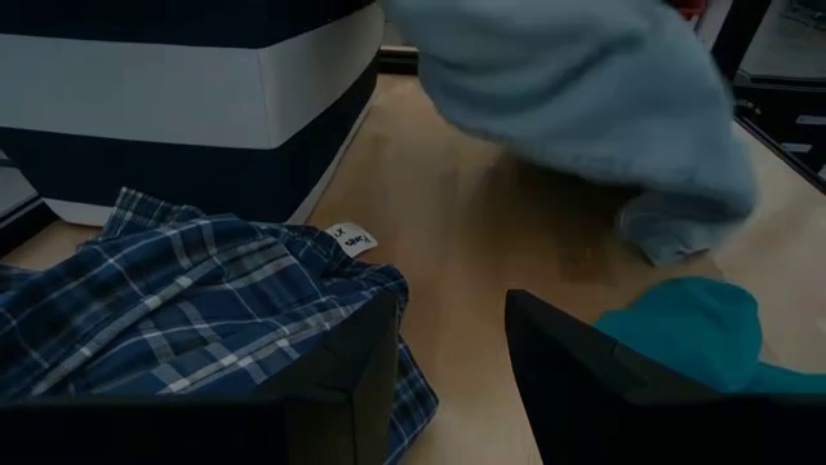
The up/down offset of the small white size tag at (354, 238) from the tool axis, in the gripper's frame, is 6.1 centimeters down.
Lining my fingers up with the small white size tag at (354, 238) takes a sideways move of 6.1 centimeters to the left.
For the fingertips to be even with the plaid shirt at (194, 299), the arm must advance 6.4 centimeters.
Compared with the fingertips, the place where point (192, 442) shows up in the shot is lower.
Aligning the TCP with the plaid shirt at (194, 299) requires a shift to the left.
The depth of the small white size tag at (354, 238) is 33.8 centimeters.
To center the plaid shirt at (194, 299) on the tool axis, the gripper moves 10.7 centimeters to the left and 3.2 centimeters down.
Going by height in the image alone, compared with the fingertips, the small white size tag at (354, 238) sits higher.
